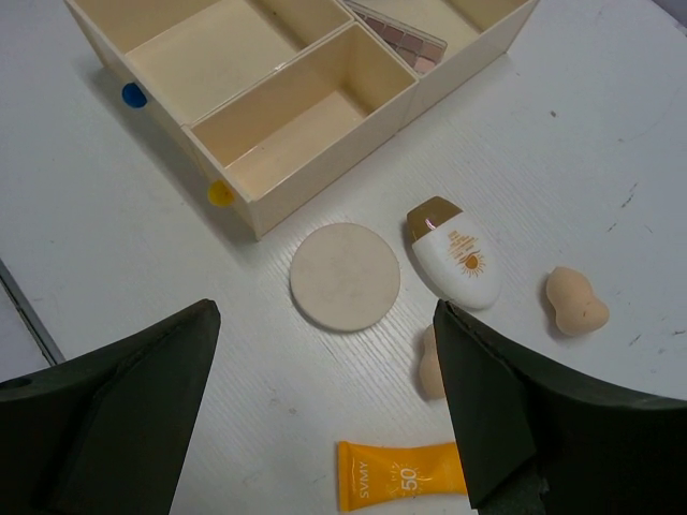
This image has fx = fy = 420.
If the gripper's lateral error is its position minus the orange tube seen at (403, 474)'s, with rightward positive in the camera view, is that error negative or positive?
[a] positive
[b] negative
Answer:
[b] negative
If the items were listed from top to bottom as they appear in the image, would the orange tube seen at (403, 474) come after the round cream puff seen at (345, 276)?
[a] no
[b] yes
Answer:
[b] yes
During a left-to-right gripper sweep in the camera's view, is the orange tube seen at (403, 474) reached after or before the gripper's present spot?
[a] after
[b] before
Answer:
[a] after
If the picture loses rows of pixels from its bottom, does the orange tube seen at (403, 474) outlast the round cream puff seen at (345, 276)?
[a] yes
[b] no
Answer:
[b] no
